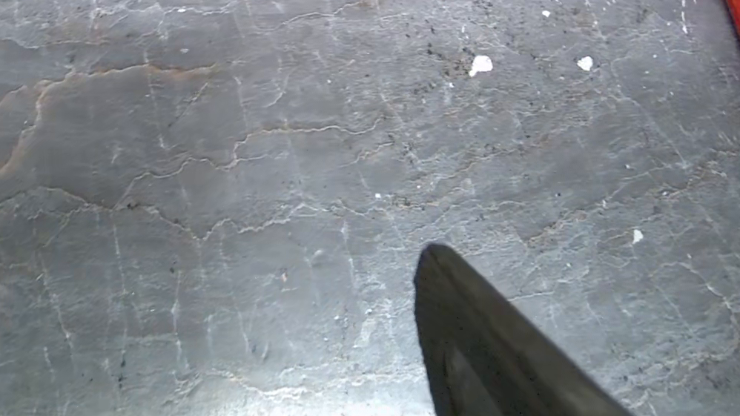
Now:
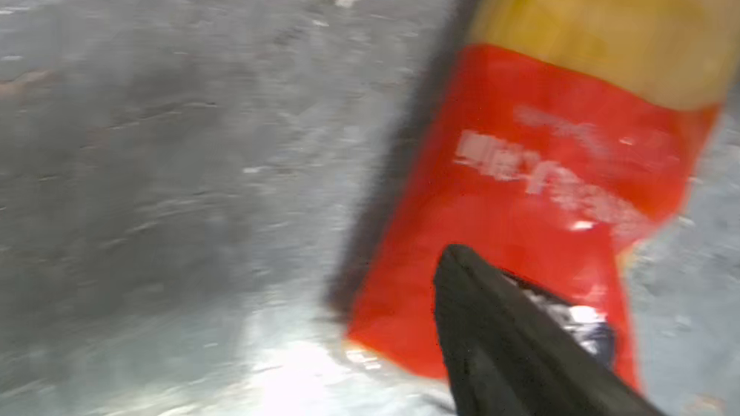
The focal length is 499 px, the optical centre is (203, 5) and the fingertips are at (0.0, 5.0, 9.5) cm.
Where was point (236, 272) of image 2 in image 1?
[355, 281]
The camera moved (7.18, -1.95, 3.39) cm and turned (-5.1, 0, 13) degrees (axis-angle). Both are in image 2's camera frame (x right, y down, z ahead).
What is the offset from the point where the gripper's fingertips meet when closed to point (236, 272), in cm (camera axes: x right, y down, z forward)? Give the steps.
Match in image 1: (355, 281)
Lens distortion: small
Corrected for the turn = (355, 281) rotated by (5.1, 0, -13) degrees = (400, 187)
Shift in x = 400 - 236 = 164 px
Pixels from centre = 400 - 203 = 197 px
Depth = (focal length * move right - pixels from centre * move ahead) / shift = (499 * 7.18 - 197 * 3.39) / 164 = (3582.82 - 667.83) / 164 = 2914.99 / 164 = 17.8 cm
Right of the camera: about 1.2 cm
Down from the camera: about 9.0 cm
Offset = (right, down, depth) - fingertips = (1.2, 9.0, 17.8) - (0.0, 5.0, 9.5) = (1.2, 4.0, 8.3) cm
Between the fingers? no
